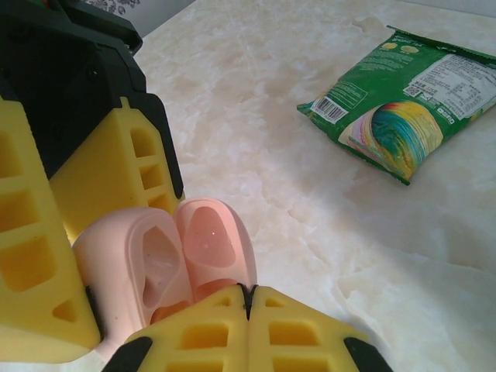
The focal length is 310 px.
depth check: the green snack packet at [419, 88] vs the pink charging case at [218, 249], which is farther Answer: the green snack packet
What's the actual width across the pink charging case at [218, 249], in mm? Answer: 20 millimeters
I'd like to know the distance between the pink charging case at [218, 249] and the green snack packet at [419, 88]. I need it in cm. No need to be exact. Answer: 26 centimeters
